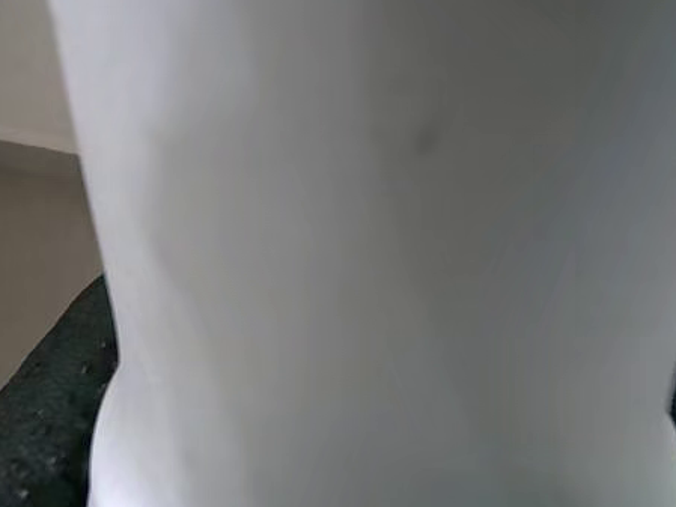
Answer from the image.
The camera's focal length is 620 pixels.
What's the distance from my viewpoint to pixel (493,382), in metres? The depth is 0.063 m.
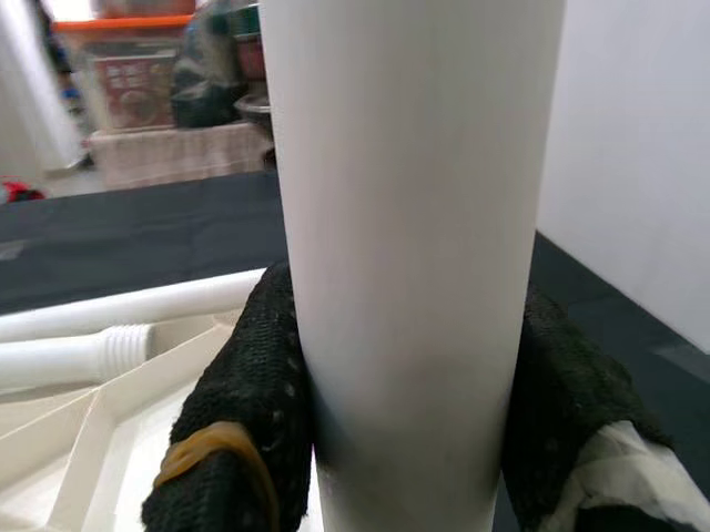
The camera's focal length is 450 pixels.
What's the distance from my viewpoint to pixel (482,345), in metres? The depth is 0.058 m.
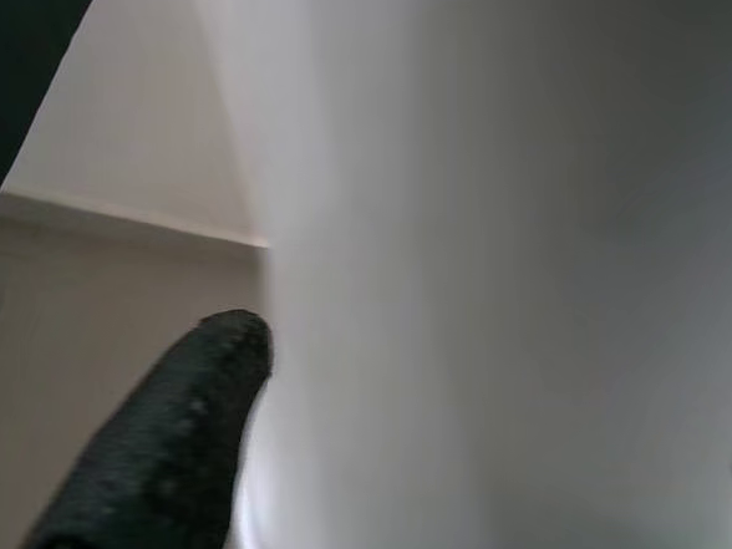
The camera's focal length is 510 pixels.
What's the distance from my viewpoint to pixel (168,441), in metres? The depth is 0.062 m.
